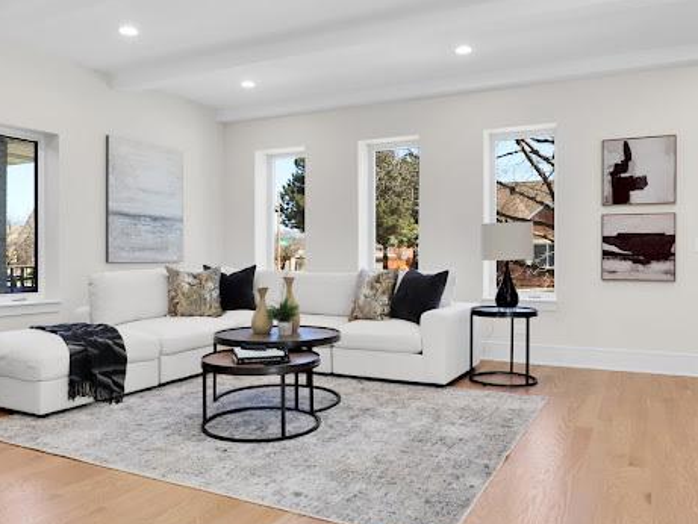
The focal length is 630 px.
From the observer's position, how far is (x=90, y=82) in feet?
18.3

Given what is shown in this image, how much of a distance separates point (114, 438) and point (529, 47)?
409cm

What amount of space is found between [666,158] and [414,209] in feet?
7.58

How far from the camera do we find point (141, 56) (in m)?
5.31

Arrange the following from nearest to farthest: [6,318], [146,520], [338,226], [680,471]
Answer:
[146,520]
[680,471]
[6,318]
[338,226]

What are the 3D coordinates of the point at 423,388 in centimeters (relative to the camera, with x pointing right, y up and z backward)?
(54, -91, -454)

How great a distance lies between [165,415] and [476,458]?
186cm

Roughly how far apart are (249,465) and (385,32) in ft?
9.89

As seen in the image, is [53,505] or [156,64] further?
[156,64]

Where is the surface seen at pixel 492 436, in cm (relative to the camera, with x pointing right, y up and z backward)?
(77, -93, -336)

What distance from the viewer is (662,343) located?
519 centimetres

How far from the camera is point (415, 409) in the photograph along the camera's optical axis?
3.92 m

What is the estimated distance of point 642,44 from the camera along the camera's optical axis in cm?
490

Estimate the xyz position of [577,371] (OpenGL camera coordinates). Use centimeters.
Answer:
(191, -92, -526)

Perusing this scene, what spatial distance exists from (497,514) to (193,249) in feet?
16.4

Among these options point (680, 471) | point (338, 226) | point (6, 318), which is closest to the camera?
point (680, 471)

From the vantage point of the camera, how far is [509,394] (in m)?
4.38

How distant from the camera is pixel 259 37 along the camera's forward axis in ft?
15.8

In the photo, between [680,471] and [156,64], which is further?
[156,64]

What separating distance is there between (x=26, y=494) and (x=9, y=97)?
138 inches

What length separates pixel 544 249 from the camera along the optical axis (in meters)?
5.78

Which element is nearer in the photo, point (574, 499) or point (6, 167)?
point (574, 499)

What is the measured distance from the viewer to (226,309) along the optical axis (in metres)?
5.66
